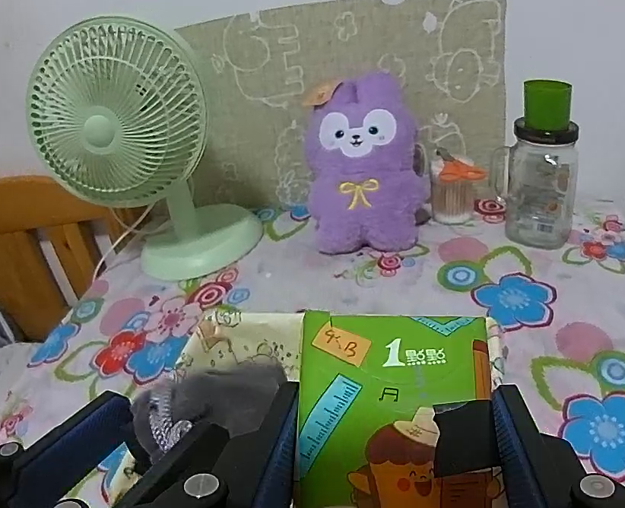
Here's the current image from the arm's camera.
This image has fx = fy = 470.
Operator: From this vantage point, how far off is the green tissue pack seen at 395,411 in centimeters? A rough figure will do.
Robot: 10 cm.
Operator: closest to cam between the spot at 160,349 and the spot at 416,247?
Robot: The spot at 160,349.
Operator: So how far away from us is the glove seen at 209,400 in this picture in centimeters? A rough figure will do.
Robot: 14 cm.
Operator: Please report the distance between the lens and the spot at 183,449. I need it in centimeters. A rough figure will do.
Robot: 12 cm.
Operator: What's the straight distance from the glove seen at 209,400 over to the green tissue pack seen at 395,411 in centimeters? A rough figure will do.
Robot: 6 cm.
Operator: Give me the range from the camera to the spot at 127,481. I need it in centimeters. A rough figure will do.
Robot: 21 cm.
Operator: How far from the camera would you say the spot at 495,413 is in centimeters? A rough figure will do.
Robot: 10 cm.
